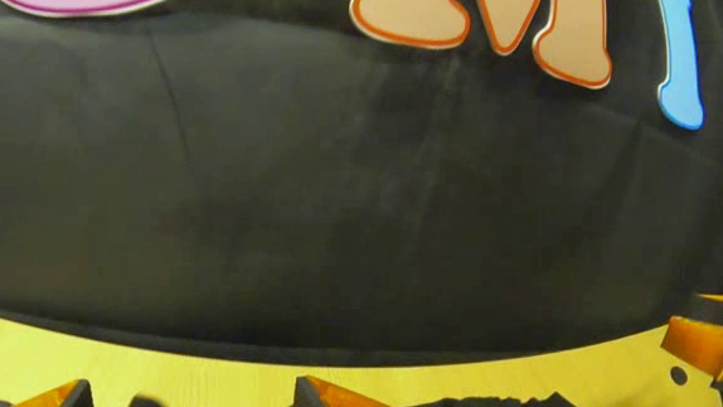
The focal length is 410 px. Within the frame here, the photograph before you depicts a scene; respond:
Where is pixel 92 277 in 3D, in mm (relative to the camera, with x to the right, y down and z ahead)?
(-245, 84, 304)

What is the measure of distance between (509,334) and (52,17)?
26.44 inches

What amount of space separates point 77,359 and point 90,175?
192mm

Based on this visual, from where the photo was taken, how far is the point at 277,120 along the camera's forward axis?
311 millimetres

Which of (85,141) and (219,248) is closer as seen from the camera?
(85,141)

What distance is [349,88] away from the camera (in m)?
0.321

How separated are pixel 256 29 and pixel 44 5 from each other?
0.610ft

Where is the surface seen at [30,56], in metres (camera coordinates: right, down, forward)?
(-0.255, -0.145, 0.221)

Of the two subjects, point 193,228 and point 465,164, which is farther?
point 465,164

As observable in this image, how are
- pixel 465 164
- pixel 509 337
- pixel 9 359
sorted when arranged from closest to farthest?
1. pixel 9 359
2. pixel 465 164
3. pixel 509 337

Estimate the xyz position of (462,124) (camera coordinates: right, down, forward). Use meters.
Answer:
(0.101, -0.081, 0.367)

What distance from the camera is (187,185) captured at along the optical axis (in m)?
0.305

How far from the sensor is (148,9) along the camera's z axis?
0.248m

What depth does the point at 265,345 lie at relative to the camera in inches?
15.67

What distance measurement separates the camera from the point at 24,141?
0.792 ft

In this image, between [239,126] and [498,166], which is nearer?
[239,126]

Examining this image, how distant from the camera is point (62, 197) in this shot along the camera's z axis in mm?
270

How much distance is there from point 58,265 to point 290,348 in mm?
265

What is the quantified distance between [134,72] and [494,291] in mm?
465

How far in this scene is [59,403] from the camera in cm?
8.6

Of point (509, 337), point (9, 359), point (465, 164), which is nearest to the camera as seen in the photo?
point (9, 359)

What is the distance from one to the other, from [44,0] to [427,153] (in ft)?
1.224

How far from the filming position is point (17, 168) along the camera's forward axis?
24.6cm
